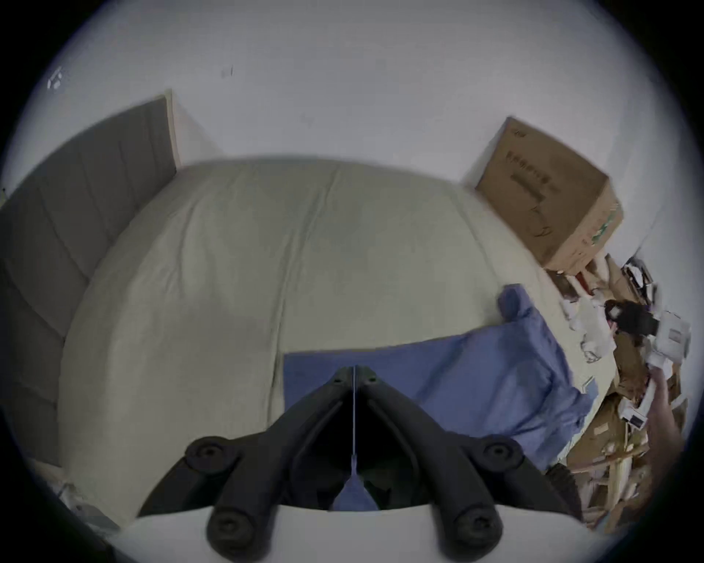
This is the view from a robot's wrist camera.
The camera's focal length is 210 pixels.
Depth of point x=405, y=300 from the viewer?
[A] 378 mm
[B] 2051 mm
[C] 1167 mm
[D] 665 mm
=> A
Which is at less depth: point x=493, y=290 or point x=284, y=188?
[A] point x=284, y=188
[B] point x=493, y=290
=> B
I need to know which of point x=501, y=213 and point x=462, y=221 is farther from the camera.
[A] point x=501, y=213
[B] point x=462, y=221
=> A
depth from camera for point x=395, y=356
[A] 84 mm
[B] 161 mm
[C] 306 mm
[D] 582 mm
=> C
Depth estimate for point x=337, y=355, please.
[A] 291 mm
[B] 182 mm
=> A
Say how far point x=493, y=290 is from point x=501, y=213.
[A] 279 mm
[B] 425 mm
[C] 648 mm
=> C
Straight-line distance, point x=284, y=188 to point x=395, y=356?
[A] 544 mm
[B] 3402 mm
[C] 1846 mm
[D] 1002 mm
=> A
